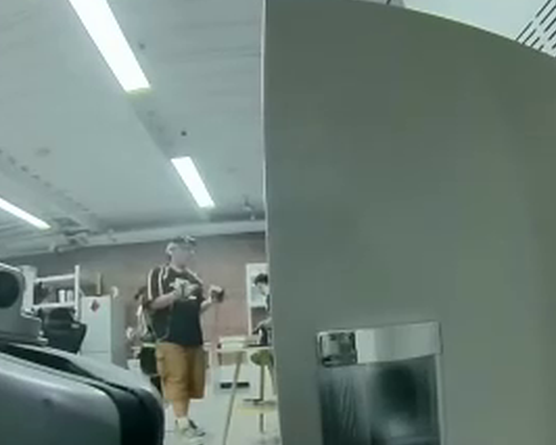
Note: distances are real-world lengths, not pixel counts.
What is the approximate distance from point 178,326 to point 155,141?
1.918m

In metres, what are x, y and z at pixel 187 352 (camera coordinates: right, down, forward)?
(-0.785, 1.044, 2.475)

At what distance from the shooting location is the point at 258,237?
5.066 meters

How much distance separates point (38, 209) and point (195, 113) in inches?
124.81

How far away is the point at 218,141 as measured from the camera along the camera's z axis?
3495 millimetres

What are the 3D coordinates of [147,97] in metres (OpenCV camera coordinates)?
(-1.149, -1.128, 2.792)

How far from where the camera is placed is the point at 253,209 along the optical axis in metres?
5.015

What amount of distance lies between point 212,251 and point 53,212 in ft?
8.363

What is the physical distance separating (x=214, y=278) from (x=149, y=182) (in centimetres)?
171.0

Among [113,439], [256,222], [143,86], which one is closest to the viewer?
[113,439]

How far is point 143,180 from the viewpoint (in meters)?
4.136

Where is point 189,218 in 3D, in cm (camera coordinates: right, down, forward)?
(-141.0, -9.0, 512.2)

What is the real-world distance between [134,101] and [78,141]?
0.949m

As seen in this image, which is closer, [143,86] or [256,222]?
[143,86]

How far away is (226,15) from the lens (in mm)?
2123

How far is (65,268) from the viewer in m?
4.981

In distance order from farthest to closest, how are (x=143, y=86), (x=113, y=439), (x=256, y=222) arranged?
(x=256, y=222) > (x=143, y=86) > (x=113, y=439)

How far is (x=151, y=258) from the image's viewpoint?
4.957 metres

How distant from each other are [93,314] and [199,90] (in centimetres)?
355.2

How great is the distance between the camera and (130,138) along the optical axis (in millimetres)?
3343

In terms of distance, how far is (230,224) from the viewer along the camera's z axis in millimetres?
5080
